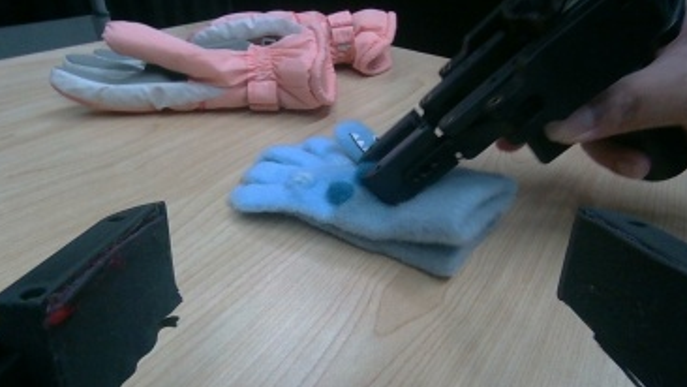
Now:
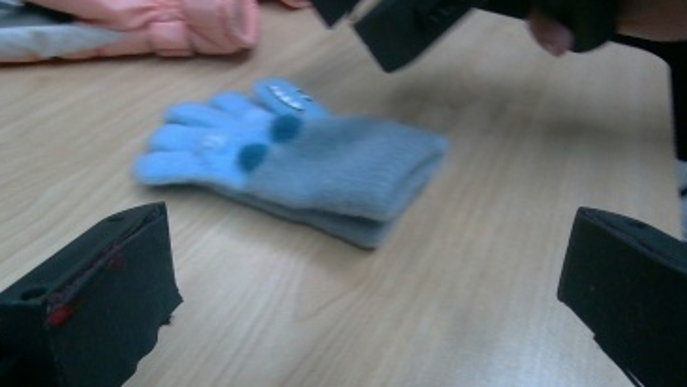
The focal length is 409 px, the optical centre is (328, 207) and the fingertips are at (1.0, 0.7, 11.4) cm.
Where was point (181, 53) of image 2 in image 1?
[271, 108]
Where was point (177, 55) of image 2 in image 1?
[267, 109]
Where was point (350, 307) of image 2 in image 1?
[426, 327]
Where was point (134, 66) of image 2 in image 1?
[229, 118]
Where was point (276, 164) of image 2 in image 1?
[360, 200]
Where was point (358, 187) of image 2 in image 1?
[433, 215]
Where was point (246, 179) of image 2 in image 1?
[332, 211]
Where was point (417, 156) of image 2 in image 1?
[487, 191]
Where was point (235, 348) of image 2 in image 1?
[321, 353]
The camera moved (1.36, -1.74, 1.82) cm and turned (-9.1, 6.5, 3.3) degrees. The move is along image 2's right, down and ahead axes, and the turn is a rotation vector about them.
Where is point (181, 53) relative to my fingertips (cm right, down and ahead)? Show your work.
Match in image 1: (271, 108)
Lens distortion: small
Without the rotation = (271, 108) rotated by (9.1, -6.5, -3.3) degrees = (210, 38)
Shift in x = 210 - 181 = 29 px
Pixels from centre = 210 - 328 = -118 px
Depth = (focal length * move right - pixels from centre * move ahead) / shift = (409 * 1.36 - (-118) * 1.82) / 29 = (556.24 - (-214.76)) / 29 = 771 / 29 = 26.6 cm
Right of the camera: about -9.7 cm
Down from the camera: about -10.1 cm
From the fingertips = (right, down, depth) - fingertips = (-9.7, -10.1, 26.6) - (1.0, 0.7, 11.4) = (-10.7, -10.8, 15.2) cm
Would the fingertips close on that exact spot? no
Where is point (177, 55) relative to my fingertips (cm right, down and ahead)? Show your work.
Match in image 1: (267, 109)
Lens distortion: small
Without the rotation = (267, 109) rotated by (9.1, -6.5, -3.3) degrees = (206, 39)
Shift in x = 206 - 177 = 29 px
Pixels from centre = 206 - 328 = -122 px
Depth = (focal length * move right - pixels from centre * move ahead) / shift = (409 * 1.36 - (-122) * 1.82) / 29 = (556.24 - (-222.04)) / 29 = 778.28 / 29 = 26.8 cm
Right of the camera = (x - centre x) * depth / focal length = (177 - 328) * 26.8 / 409 = -9.9 cm
Down from the camera = (y - centre y) * depth / focal length = (55 - 207) * 26.8 / 409 = -10.0 cm
From the fingertips = (right, down, depth) - fingertips = (-9.9, -10.0, 26.8) - (1.0, 0.7, 11.4) = (-10.9, -10.7, 15.4) cm
Would the fingertips close on that exact spot? no
